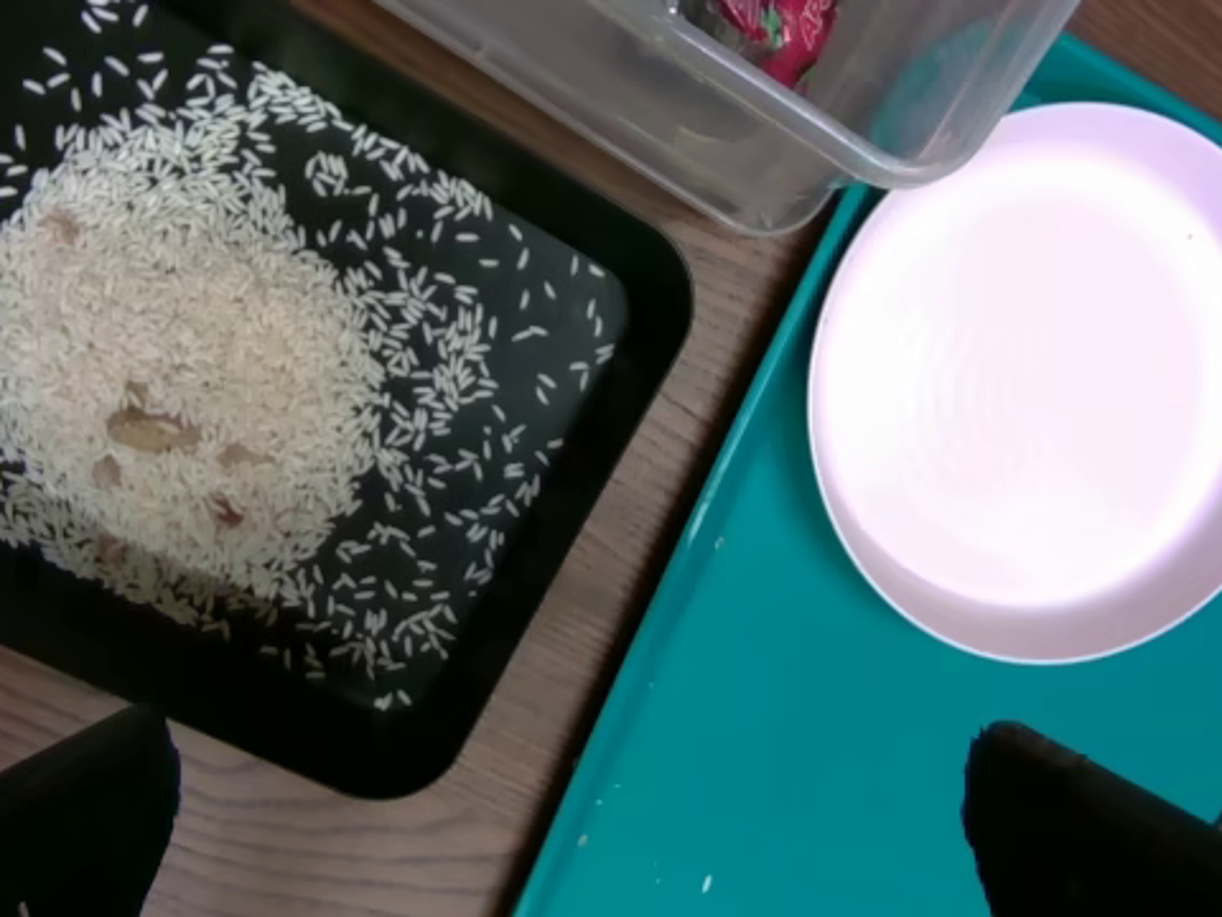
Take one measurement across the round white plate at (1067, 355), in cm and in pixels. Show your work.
Actual span ≈ 18.7 cm
Edges: (1064, 105), (1064, 661)
Span in pixels = 661 - 105 = 556 px
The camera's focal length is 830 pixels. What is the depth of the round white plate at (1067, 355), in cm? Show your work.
Depth = focal length · actual span / span in pixels = 830 · 18.7 / 556 = 27.9 cm
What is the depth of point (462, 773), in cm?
28.8
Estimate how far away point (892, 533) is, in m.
0.288
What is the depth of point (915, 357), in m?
0.283
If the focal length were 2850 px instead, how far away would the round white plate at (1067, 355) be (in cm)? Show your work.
Depth = focal length · actual span / span in pixels = 2850 · 18.7 / 556 = 95.9 cm
